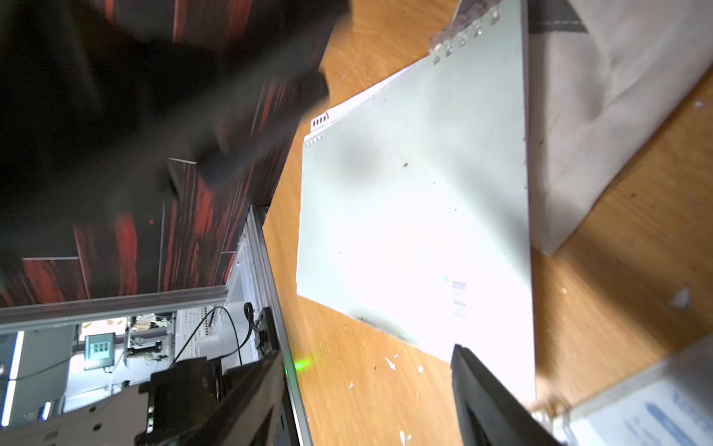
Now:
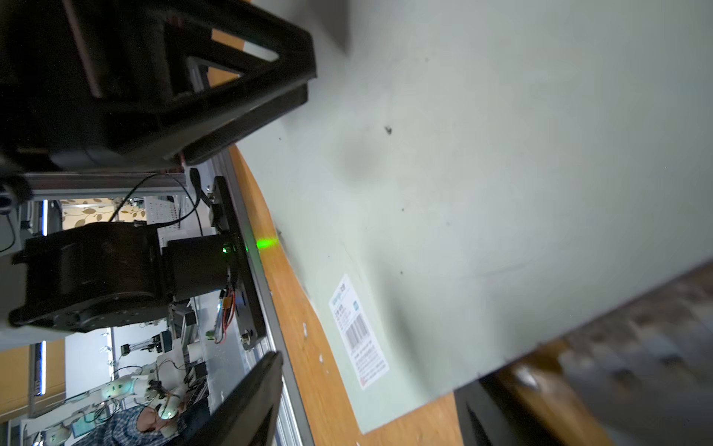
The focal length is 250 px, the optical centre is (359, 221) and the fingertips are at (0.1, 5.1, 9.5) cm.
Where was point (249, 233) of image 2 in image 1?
[289, 356]
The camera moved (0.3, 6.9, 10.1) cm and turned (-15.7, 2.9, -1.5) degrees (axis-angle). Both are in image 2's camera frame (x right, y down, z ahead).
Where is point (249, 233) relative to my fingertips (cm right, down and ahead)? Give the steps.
In image 1: (289, 356)
Lens distortion: small, but non-square pixels can throw off triangulation
Estimated depth ≈ 28.7 cm
Right of the camera = (x - centre x) * depth / focal length = (249 - 359) * 28.7 / 250 = -12.6 cm
Down from the camera = (y - centre y) * depth / focal length = (233 - 221) * 28.7 / 250 = 1.4 cm
Offset = (right, down, depth) - fingertips = (-12.6, 1.4, 28.7) - (0.1, 5.1, 9.5) = (-12.7, -3.7, 19.2) cm
Would closing now pinch that exact spot? no
